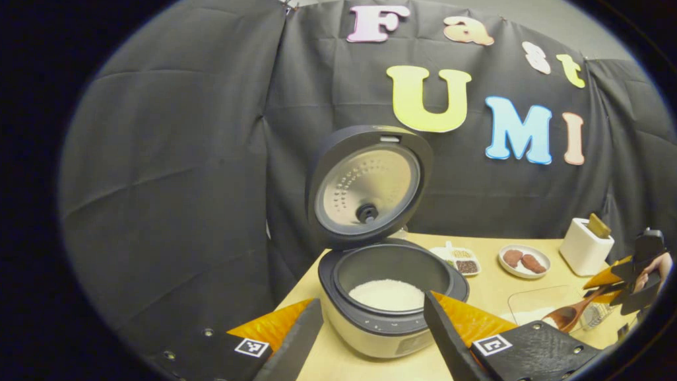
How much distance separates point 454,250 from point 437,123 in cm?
55.1

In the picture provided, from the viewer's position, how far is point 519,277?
1.356 feet

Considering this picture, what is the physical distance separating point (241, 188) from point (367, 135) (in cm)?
64.4

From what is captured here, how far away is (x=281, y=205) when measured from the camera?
0.96m

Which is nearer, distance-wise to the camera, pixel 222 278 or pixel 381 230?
pixel 381 230

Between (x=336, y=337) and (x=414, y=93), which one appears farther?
(x=414, y=93)

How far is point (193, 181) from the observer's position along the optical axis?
58.1 centimetres

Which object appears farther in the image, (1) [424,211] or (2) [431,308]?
(1) [424,211]

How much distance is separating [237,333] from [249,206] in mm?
790

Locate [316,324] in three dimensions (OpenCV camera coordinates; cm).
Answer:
(-2.0, 10.5, 12.0)

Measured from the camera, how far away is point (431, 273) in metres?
0.37

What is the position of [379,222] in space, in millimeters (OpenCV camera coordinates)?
(82, 74, 421)

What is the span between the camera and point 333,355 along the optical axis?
0.28 m

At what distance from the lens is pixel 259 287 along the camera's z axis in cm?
81.7

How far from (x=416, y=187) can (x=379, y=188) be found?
3.13 inches

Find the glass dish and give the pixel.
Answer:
(533, 302)

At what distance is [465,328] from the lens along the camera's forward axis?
0.236 feet

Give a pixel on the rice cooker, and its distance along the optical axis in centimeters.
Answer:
[381,325], 22.4 centimeters

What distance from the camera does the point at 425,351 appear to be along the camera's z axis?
263 mm

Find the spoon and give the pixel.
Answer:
(566, 317)
